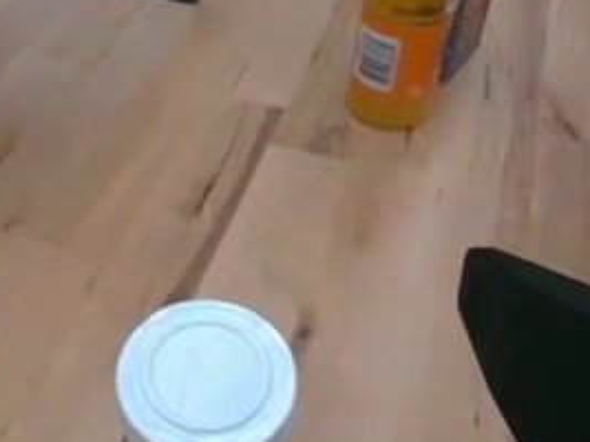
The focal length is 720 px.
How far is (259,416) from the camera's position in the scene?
0.171 meters

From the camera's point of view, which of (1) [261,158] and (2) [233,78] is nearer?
(1) [261,158]

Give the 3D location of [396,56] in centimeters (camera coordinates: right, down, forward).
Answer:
(5.0, -8.4, 37.5)

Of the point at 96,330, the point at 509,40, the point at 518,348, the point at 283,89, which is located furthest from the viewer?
the point at 509,40

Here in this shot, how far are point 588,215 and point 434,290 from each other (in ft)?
0.312

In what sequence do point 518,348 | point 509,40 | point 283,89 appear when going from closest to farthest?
point 518,348 → point 283,89 → point 509,40

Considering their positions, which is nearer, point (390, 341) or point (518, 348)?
point (518, 348)

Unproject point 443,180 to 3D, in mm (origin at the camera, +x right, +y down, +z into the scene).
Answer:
(74, -22, 388)

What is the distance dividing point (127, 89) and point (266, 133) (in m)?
0.091

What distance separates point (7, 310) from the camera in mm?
307

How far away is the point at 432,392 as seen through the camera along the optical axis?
30.5cm

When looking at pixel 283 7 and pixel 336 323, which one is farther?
pixel 283 7

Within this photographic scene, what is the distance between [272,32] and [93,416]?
284mm

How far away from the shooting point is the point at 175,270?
33.2cm

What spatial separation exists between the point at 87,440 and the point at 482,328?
0.207 m

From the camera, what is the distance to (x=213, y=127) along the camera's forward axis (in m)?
0.402

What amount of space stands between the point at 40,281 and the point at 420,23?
221 mm

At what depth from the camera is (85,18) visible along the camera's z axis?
469 millimetres

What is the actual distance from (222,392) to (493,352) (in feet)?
0.275

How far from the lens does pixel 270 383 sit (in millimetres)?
177

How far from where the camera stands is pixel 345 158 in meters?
0.394

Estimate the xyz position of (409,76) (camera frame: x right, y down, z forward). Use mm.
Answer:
(58, -76, 385)

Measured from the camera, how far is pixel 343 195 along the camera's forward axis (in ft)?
1.227
